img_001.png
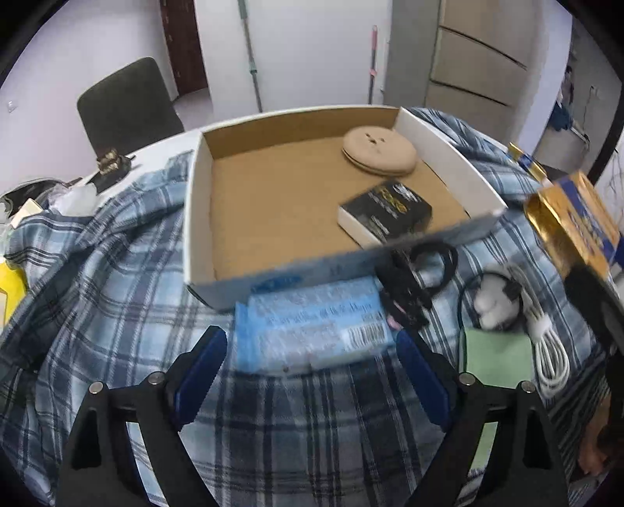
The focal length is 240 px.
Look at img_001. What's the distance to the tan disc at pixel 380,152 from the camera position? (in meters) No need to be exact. 0.22 m
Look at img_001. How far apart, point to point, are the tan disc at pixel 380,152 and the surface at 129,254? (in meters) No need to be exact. 0.26 m
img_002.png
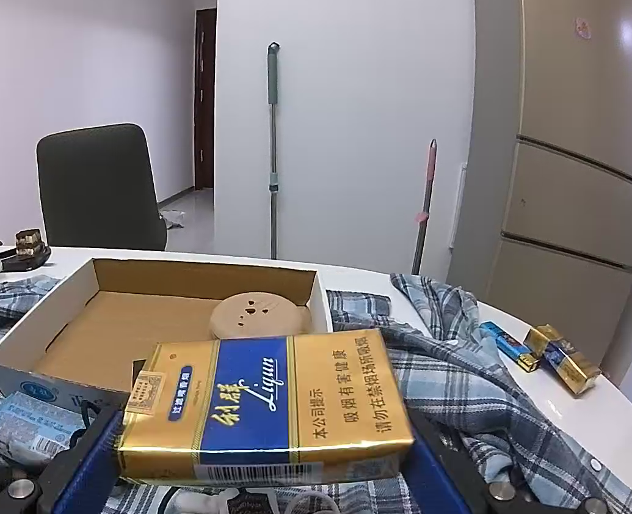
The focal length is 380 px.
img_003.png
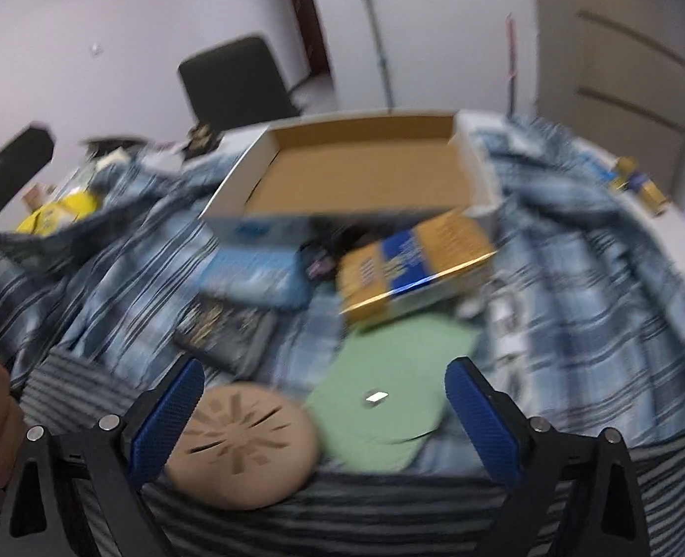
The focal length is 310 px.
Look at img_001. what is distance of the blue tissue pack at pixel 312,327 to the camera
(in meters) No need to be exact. 0.12 m
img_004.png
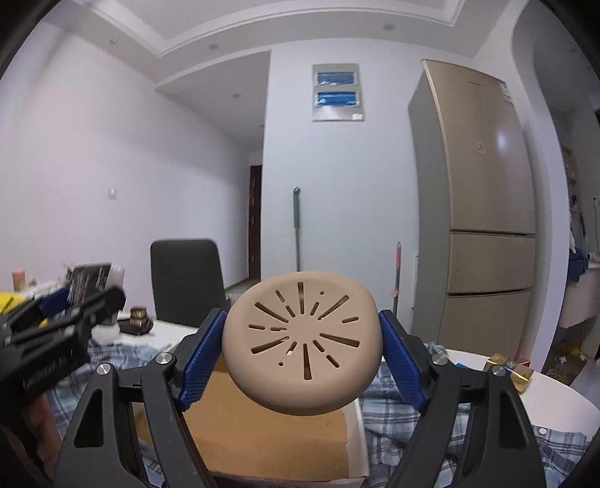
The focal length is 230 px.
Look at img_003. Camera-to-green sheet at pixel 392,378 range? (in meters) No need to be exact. 0.16 m
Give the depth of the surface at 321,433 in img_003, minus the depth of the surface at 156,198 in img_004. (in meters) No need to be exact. -1.78 m
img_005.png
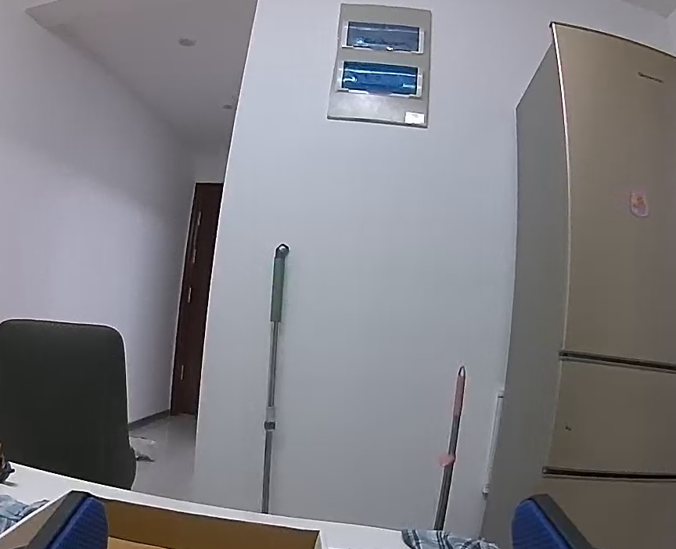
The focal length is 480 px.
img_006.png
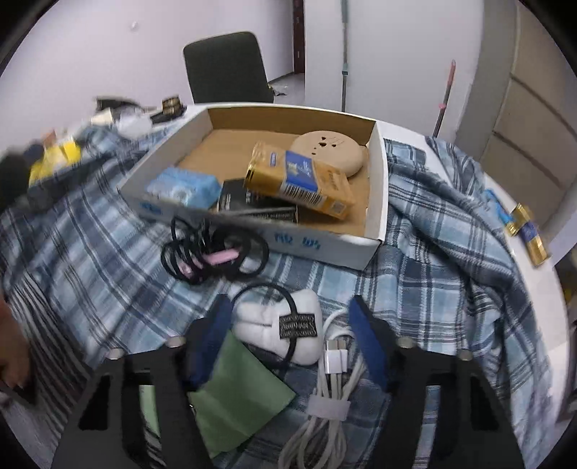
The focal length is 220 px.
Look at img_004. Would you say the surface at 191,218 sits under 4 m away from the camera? Yep
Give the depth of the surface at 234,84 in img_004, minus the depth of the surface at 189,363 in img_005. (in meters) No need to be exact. -2.26 m
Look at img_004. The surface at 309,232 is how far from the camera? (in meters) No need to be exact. 1.35 m
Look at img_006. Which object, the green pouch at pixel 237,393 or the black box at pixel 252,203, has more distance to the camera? The black box
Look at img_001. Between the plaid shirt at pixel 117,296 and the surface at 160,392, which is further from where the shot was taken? The plaid shirt at pixel 117,296
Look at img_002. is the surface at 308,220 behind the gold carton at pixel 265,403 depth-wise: Yep
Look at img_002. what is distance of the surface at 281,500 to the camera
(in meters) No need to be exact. 0.17 m
